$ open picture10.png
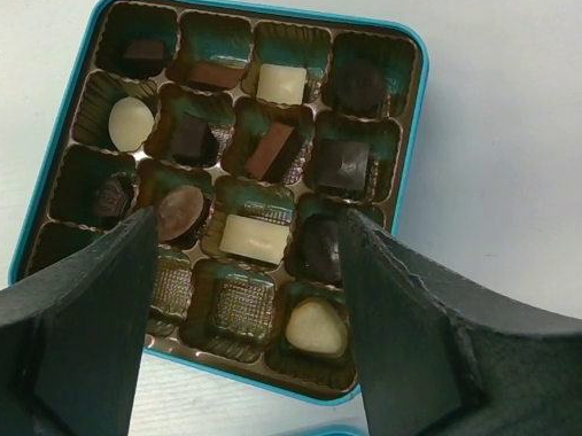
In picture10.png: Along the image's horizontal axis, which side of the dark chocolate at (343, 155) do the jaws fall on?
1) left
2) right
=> 1
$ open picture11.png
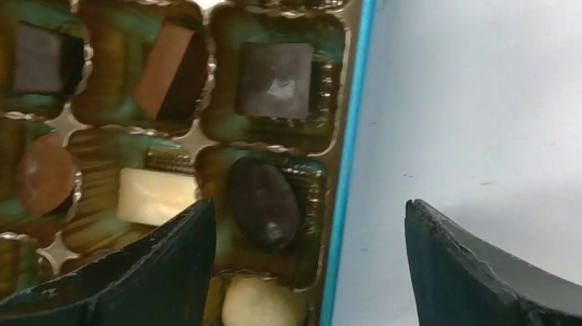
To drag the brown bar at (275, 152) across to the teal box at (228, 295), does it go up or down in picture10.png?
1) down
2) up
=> 1
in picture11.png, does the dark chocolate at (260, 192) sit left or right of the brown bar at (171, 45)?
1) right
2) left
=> 1
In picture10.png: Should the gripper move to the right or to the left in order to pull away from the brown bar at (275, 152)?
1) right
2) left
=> 2
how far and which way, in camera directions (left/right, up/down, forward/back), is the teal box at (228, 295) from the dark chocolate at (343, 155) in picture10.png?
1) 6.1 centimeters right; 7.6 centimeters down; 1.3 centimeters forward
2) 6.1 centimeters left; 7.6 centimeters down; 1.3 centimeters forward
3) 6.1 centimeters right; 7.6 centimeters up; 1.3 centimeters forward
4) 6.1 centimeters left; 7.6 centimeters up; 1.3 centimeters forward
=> 2
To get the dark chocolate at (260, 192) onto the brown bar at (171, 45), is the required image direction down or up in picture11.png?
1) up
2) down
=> 1
